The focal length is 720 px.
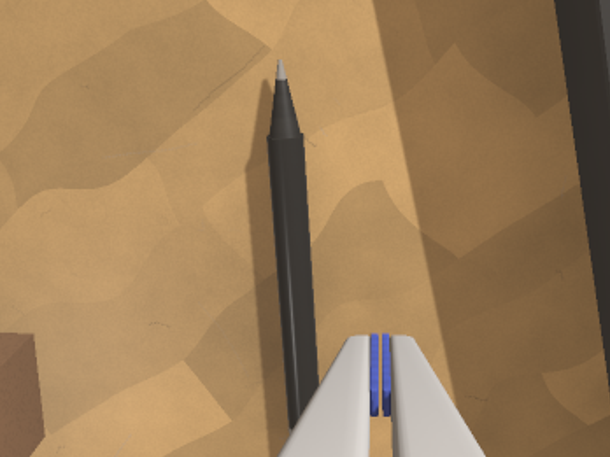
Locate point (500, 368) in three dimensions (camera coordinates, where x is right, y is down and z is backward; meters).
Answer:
(0.065, 0.046, -0.235)

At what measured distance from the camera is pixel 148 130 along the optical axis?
0.221 m

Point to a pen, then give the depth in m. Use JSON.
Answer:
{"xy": [291, 249], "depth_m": 0.217}

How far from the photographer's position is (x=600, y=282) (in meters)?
0.212

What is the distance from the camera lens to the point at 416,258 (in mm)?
225

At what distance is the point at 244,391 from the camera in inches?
9.72

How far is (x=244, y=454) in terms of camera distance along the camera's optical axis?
0.255 m

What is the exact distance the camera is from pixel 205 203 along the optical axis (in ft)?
0.744

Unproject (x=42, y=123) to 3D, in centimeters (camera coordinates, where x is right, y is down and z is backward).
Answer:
(-7.9, -3.2, -22.4)

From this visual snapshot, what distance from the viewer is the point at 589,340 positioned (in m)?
0.228

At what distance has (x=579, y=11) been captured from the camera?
6.74 inches
